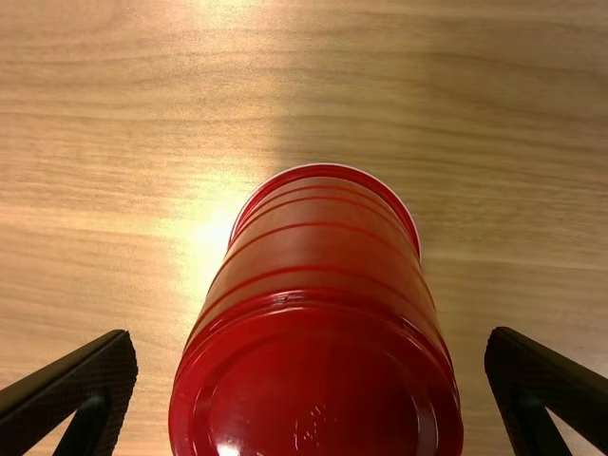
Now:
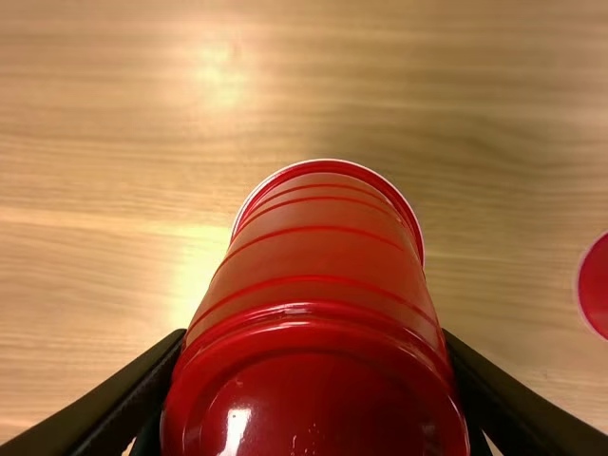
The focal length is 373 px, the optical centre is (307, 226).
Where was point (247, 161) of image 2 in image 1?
[210, 117]
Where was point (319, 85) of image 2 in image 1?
out of view
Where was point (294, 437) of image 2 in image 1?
moved
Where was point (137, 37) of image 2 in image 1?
out of view
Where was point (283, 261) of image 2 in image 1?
moved
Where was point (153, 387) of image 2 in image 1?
on the gripper
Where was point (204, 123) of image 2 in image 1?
[136, 52]
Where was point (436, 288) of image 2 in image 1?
[503, 309]
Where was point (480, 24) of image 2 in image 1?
out of view
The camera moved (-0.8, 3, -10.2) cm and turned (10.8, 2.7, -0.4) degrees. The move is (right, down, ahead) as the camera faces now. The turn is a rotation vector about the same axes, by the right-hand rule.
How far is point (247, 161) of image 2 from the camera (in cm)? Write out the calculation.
Match in image 1: (210, 117)
Lens distortion: small
Without the rotation = (210, 117) rotated by (-10.8, -2.7, 0.4) degrees = (195, 189)
Parallax in x = 195 − 247 = -52 px
Pixels from centre = 195 − 307 = -112 px
Depth = (focal length × move right − pixels from centre × move ahead) ÷ parallax = (373 × (-0.8) − (-112) × (-10.2)) ÷ (-52) = (-298.4 − 1142.4) ÷ (-52) = -1440.8 ÷ (-52) = 27.7 cm
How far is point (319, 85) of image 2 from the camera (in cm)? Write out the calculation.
Match in image 1: out of view, so can't triangulate
Estimated depth ≈ 27.3 cm
